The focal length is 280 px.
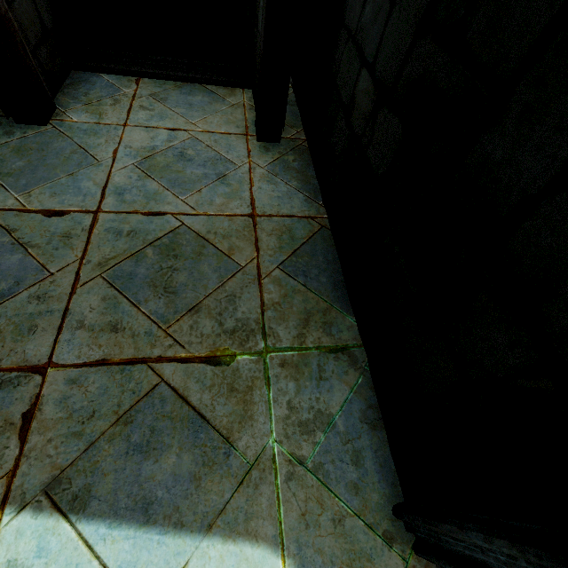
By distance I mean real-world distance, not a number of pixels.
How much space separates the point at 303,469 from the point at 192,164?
2581 mm

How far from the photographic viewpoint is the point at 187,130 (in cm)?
293

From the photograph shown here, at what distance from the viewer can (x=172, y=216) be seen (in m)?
2.28

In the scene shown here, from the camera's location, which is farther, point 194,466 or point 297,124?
point 297,124

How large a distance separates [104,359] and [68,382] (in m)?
0.19

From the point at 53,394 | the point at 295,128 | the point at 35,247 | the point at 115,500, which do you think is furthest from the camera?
the point at 295,128

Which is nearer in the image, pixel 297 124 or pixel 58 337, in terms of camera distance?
pixel 58 337

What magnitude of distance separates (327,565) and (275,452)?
51cm

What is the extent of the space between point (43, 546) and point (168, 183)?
2361mm

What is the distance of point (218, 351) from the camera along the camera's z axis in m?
1.75

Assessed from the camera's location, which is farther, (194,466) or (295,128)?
(295,128)

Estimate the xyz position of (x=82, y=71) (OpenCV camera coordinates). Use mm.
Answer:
(-2298, -2429, 3246)

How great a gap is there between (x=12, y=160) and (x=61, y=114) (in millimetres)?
751

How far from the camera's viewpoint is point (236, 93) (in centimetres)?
349

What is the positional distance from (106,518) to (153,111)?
3.44 metres

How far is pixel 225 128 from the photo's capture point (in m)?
3.06

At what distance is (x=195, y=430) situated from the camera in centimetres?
151

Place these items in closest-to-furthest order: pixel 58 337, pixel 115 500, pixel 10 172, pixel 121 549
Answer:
pixel 121 549, pixel 115 500, pixel 58 337, pixel 10 172

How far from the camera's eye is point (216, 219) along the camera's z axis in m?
2.33

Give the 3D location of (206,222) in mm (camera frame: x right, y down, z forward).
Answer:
(-629, -500, 2301)

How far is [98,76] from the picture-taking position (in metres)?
3.24

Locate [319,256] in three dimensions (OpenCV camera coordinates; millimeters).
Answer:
(289, -225, 2285)

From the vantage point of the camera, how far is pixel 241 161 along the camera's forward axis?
9.14ft
